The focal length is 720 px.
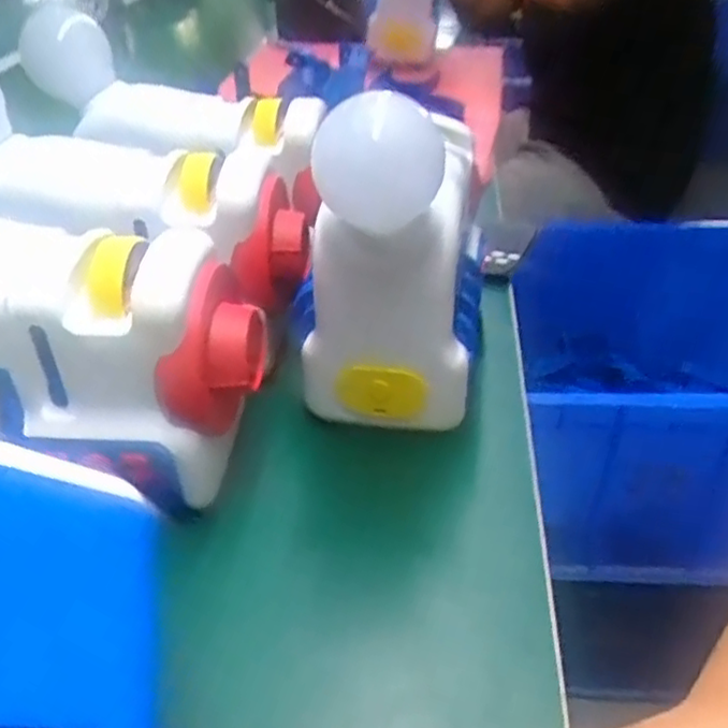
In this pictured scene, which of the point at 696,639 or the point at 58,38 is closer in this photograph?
the point at 58,38

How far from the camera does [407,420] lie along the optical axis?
415 mm

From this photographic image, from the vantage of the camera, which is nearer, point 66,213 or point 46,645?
point 46,645

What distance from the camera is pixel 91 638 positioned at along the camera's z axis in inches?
7.47

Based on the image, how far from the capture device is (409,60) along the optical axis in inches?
45.95

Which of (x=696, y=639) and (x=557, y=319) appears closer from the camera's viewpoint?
(x=696, y=639)

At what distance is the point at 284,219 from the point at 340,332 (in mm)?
105

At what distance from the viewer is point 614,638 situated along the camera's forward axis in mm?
927

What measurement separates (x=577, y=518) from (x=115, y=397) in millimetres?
627

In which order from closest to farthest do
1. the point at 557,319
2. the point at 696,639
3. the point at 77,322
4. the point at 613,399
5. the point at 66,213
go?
the point at 77,322 → the point at 66,213 → the point at 613,399 → the point at 696,639 → the point at 557,319

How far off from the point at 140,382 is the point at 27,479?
13.5 cm

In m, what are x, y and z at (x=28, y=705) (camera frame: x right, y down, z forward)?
(-0.079, 0.081, 0.169)

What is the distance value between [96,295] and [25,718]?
198 mm

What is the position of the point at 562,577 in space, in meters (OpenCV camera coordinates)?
(0.241, 0.260, 0.873)

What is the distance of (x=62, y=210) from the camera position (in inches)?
16.62

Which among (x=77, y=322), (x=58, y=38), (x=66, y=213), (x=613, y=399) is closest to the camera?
(x=77, y=322)

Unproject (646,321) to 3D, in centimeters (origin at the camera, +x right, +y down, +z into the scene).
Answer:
(42.3, -6.3, 107.3)

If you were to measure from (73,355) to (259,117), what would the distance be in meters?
0.256

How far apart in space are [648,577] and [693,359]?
398 mm

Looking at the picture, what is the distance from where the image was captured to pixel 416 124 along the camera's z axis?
1.046 ft

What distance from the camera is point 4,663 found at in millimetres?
172

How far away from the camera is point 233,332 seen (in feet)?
1.152

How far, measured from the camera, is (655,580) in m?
0.868
